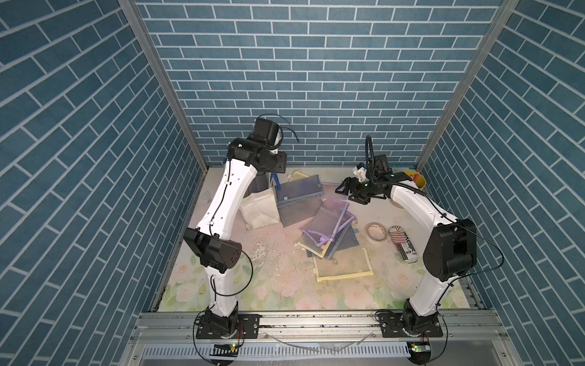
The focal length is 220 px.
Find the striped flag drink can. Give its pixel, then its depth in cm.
(400, 239), 92.7 cm
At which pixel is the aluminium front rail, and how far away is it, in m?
(165, 328), 0.759 m
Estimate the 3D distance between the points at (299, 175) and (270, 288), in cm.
57.3
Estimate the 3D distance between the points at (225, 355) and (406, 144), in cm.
118.6
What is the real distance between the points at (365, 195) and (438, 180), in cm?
55.5
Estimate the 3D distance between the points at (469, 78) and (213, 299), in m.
1.185
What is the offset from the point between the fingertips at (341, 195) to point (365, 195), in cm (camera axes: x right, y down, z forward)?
6.7, -0.3, -10.7
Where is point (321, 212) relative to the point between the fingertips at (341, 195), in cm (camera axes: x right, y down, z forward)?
-7.0, 8.4, 12.8
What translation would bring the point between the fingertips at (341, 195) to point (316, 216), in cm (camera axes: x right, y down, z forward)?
-9.7, 9.8, 10.5
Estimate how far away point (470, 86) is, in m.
0.900
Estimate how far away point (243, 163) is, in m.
0.518
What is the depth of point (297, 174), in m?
1.186
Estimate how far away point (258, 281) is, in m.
0.853
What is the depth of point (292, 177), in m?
1.174
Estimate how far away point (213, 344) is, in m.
0.722
